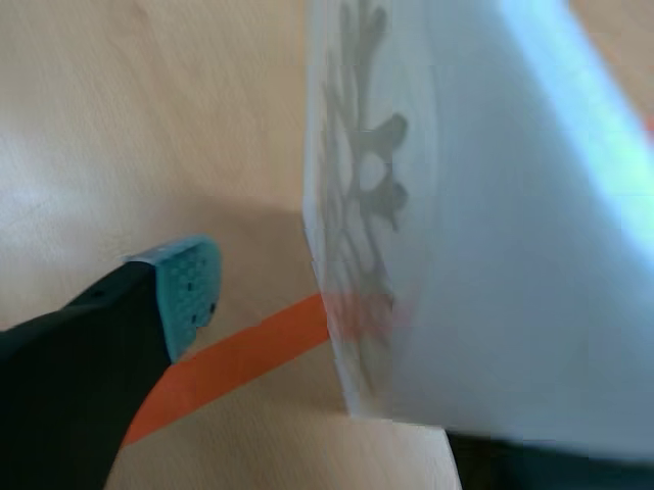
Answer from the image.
> If you measured straight from the surface at (615, 35) to the surface at (399, 428) with a ruler, what would you get? (in inches) Roughly is fine. Number only.
11
> Give me the range from the camera to the surface at (44, 240). (in inches) Roughly is fine. Number only.
7
> Roughly how far is the surface at (37, 50) from the surface at (128, 451) in the actual scene? (in inches) Roughly is fine. Number only.
9
> Report the depth value at the surface at (37, 50). (in inches) Roughly is fine. Number only.
9
> what is distance of the surface at (123, 366) to the camera
(in inches) Roughly is fine. Number only.
4
> Estimate the real-world distance between the surface at (16, 179) and the surface at (123, 366). (in inches) Roughly is fine. Number only.
6
